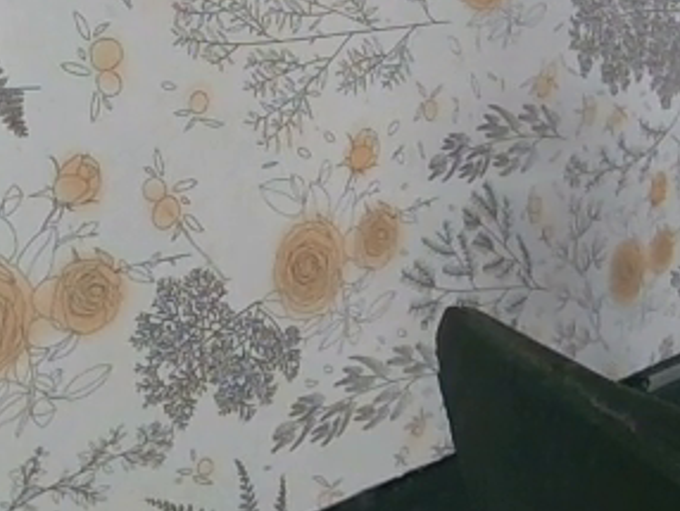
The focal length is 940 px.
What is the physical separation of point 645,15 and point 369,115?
0.23 metres

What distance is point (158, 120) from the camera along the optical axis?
0.32m

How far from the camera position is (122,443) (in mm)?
330

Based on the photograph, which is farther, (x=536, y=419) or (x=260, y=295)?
(x=260, y=295)

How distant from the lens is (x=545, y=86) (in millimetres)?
496

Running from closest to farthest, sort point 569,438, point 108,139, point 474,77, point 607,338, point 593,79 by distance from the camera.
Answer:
1. point 569,438
2. point 108,139
3. point 474,77
4. point 593,79
5. point 607,338

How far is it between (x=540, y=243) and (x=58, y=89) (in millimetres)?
295

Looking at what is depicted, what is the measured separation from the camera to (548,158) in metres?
0.51

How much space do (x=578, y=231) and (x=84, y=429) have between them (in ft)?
1.03

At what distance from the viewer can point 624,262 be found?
57.5cm

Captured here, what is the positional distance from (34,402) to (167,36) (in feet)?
0.44

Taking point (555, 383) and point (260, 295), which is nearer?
point (555, 383)

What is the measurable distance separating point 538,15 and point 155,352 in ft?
0.89

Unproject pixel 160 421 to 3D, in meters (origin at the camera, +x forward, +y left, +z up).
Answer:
(0.342, 0.066, -0.061)

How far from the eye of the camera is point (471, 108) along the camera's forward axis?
453mm

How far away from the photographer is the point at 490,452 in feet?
0.44

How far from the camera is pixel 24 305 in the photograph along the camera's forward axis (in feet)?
0.97

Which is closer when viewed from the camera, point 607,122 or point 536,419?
point 536,419

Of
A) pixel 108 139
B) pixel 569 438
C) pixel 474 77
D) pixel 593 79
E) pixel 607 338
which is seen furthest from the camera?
pixel 607 338

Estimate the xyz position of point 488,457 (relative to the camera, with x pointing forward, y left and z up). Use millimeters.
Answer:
(133, -20, -27)

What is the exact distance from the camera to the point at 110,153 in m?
0.31

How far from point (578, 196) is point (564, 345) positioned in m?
0.08

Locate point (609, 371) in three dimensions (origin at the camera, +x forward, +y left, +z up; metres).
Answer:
(0.579, -0.153, -0.067)
